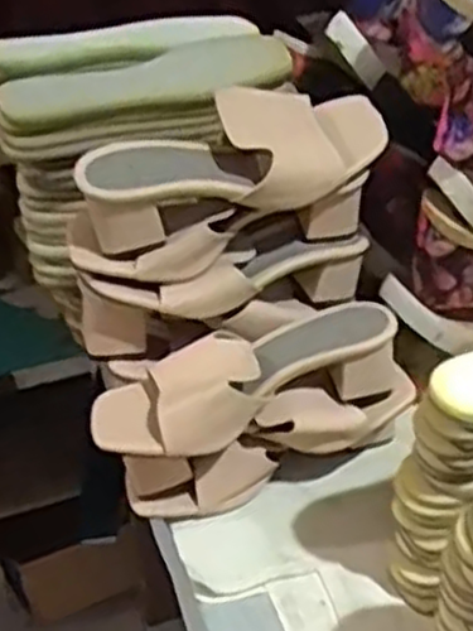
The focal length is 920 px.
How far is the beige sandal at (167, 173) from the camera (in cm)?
69.2
